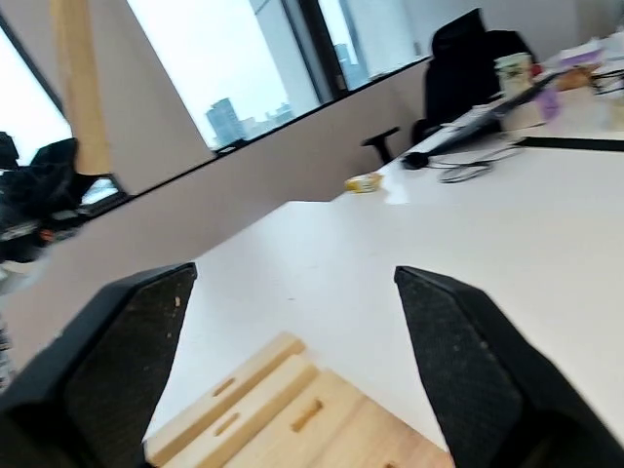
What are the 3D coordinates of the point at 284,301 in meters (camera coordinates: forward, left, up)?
(0.493, 0.039, -0.083)

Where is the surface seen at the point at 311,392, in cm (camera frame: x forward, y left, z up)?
(29.1, -0.4, -13.8)

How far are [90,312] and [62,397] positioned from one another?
0.020 m

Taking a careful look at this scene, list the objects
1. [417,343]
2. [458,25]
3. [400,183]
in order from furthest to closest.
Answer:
[458,25] > [400,183] > [417,343]

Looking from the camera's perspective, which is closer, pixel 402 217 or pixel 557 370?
pixel 557 370

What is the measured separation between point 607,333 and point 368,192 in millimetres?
599

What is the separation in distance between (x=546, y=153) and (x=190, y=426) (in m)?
0.737

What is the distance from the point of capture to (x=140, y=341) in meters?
0.070

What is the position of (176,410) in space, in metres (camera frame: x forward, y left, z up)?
(0.377, 0.165, -0.202)

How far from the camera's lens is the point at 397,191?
2.341 ft

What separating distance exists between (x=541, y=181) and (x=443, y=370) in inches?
22.32

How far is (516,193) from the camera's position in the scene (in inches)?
19.41

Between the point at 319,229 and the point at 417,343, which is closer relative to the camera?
the point at 417,343

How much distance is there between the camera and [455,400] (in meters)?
0.067

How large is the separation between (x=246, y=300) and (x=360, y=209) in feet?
1.148

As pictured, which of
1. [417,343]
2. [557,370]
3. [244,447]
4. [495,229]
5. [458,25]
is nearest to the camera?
[557,370]

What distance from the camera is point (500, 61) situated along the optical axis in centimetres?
87.1

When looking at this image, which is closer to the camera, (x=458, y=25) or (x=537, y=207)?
(x=537, y=207)

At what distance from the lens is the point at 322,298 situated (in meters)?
0.458

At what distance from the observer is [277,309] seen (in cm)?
48.1

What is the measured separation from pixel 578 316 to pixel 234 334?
16.51 inches

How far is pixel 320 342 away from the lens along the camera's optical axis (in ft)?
1.243

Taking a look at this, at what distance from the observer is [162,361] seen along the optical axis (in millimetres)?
78
